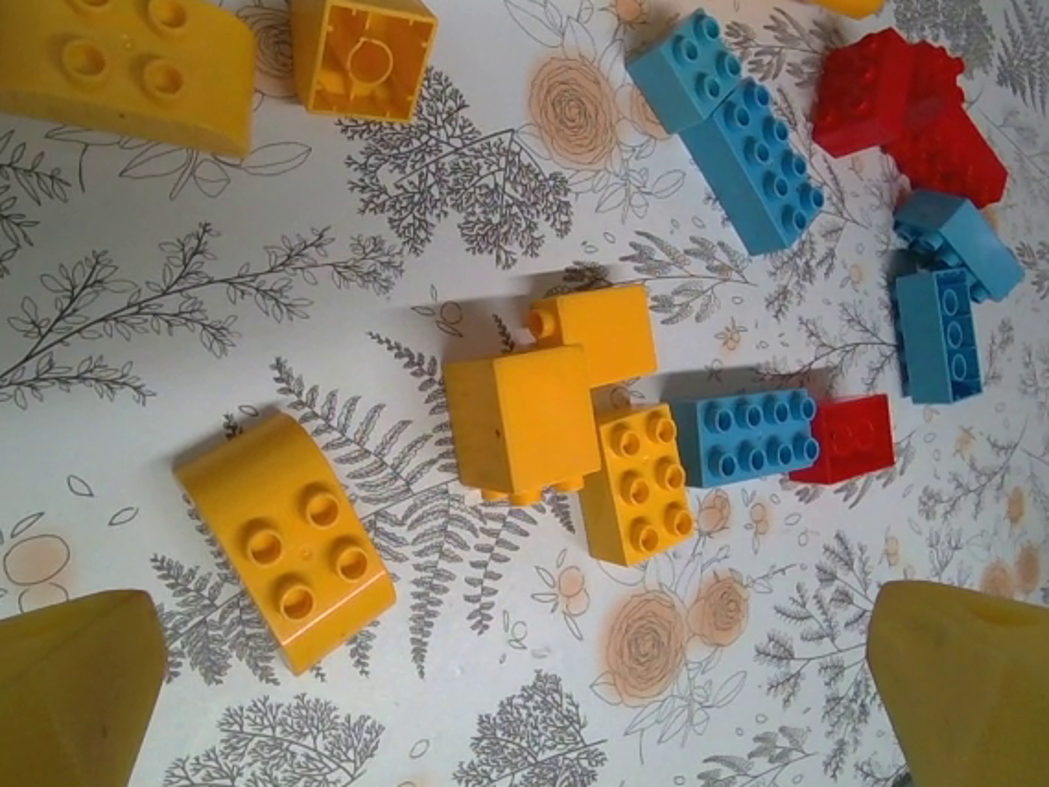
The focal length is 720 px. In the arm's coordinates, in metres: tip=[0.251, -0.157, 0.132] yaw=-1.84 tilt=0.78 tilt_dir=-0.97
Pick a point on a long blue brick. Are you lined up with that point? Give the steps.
Long blue brick: pixel (758, 177)
Going straight down, the gripper lands at: (298, 535)
Error right in the picture ≈ 0.176 m
Error up in the picture ≈ 0.123 m
Picture right, in the arm's axes = (cos(yaw), sin(yaw)) = (cos(-1.84), sin(-1.84)) = (-0.266, -0.964)
Picture up, in the arm's axes = (-sin(yaw), cos(yaw)) = (0.964, -0.266)
Move = error right × picture right + error up × picture up = 0.176 × (-0.266, -0.964) + 0.123 × (0.964, -0.266) = (0.072, -0.202) m
Goal = tip + move = (0.251, -0.157) + (0.072, -0.202) = (0.323, -0.359) m
Length of the move = √(0.072² + (-0.202)²) = 0.214 m
Lined up (within 0.02 m)? 0.214 ≥ 0.02, so no
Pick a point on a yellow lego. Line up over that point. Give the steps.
Yellow lego: pixel (78, 45)
Going straight down, the gripper lands at: (298, 535)
Error right in the picture ≈ -0.053 m
Error up in the picture ≈ 0.110 m
Picture right, in the arm's axes = (cos(yaw), sin(yaw)) = (cos(-1.84), sin(-1.84)) = (-0.266, -0.964)
Picture up, in the arm's axes = (-sin(yaw), cos(yaw)) = (0.964, -0.266)
Move = error right × picture right + error up × picture up = -0.053 × (-0.266, -0.964) + 0.110 × (0.964, -0.266) = (0.120, 0.022) m
Goal = tip + move = (0.251, -0.157) + (0.120, 0.022) = (0.371, -0.135) m
Length of the move = √(0.120² + 0.022²) = 0.122 m
Lined up already (within 0.02 m)? 0.122 ≥ 0.02, so no
